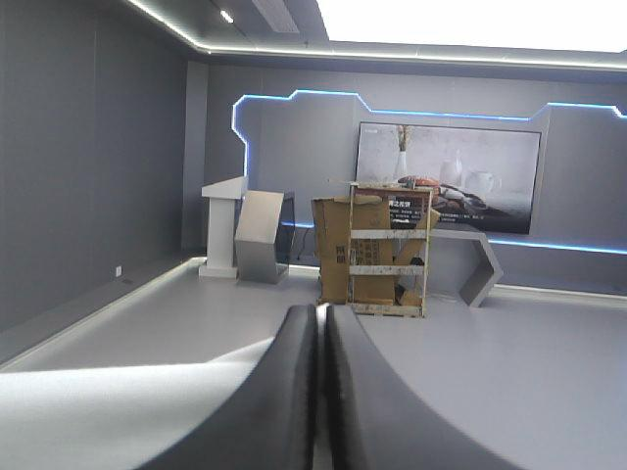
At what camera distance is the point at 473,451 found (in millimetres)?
62

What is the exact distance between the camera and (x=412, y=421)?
0.075m

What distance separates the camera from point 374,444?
64 mm

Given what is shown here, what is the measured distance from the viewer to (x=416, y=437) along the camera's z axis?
0.070m

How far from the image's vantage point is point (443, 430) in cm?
6.8

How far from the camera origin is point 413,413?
73 millimetres

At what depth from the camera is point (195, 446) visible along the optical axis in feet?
0.216
